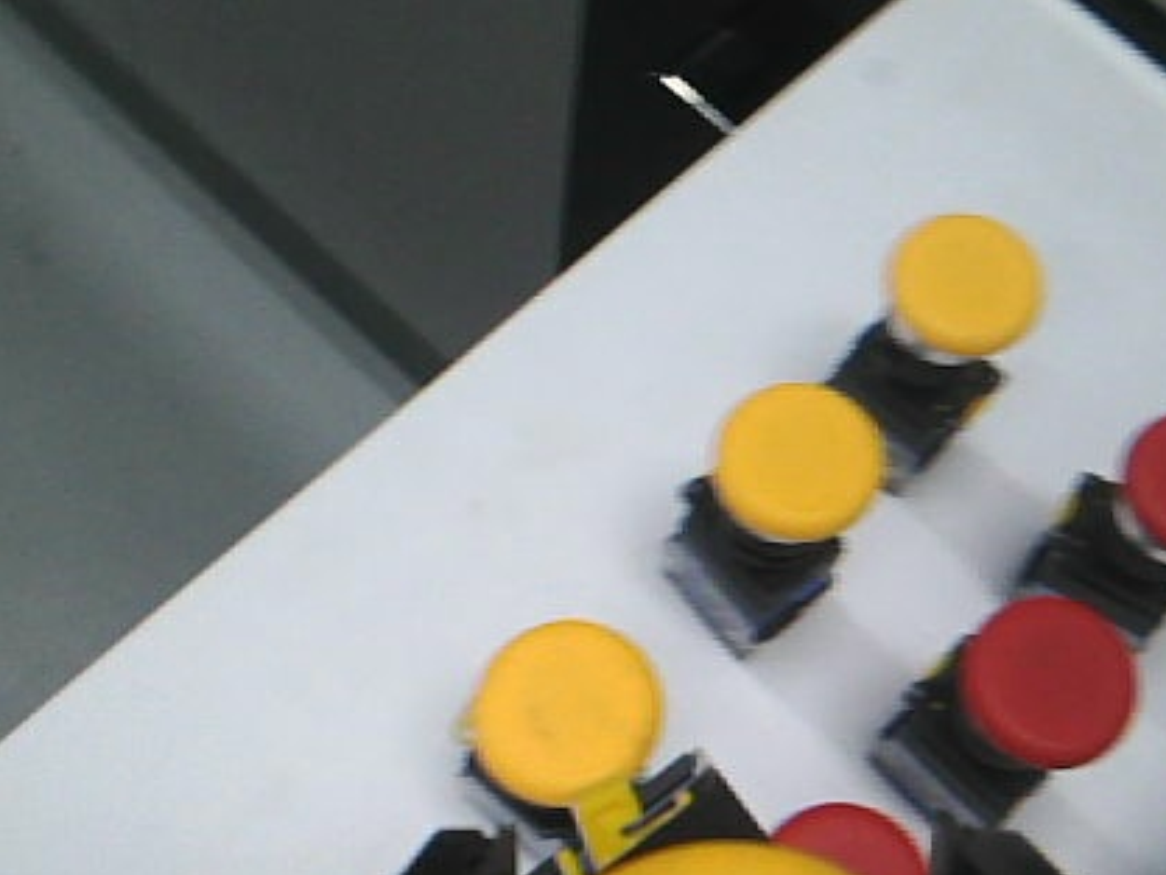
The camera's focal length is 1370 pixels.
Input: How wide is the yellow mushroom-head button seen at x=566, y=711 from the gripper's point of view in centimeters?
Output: 4
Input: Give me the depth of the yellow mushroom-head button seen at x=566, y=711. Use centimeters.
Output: 27
